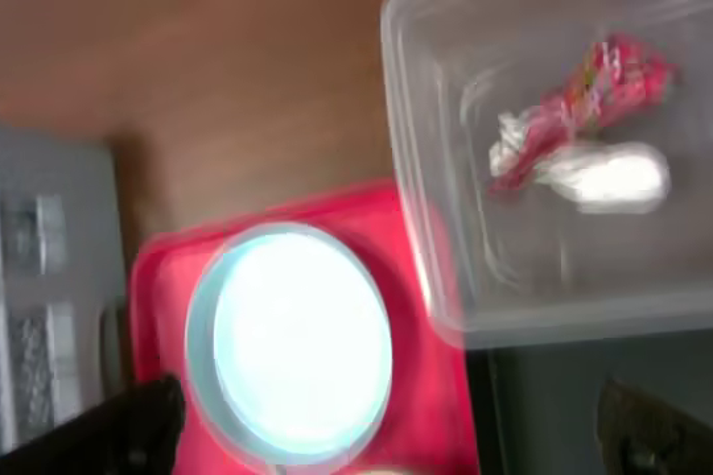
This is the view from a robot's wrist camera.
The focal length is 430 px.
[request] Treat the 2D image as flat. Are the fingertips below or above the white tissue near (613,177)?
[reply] below
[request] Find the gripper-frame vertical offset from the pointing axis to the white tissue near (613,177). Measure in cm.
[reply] 0.2 cm up
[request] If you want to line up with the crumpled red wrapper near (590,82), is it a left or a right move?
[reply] right
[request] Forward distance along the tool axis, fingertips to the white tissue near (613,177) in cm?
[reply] roughly 16.2 cm
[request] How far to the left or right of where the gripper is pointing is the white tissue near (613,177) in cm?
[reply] 12.6 cm right
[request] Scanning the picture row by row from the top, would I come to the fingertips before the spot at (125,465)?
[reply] yes
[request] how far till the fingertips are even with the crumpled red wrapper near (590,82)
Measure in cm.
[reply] roughly 20.7 cm
